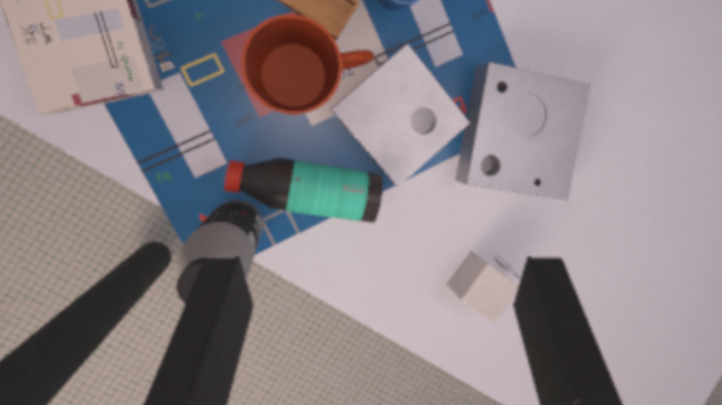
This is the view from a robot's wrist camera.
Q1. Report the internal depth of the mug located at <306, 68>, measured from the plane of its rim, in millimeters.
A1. 88

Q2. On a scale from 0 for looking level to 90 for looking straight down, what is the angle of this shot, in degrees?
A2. 77

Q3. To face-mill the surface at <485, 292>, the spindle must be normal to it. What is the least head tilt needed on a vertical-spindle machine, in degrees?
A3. 0

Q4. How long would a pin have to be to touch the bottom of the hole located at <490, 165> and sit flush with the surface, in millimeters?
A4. 22

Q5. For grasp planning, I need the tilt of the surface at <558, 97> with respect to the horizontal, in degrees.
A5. 0

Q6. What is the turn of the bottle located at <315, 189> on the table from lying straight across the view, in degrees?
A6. 10

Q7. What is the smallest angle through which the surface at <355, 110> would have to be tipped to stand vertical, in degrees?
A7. 90

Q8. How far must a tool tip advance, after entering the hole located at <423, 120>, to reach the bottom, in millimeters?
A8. 19

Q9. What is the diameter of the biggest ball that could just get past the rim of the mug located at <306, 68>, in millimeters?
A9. 75

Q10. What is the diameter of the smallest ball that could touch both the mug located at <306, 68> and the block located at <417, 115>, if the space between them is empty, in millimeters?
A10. 13

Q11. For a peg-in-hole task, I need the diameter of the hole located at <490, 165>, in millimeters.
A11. 23

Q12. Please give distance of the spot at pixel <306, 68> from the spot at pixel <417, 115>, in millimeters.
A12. 126

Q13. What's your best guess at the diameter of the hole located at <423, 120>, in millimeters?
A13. 28

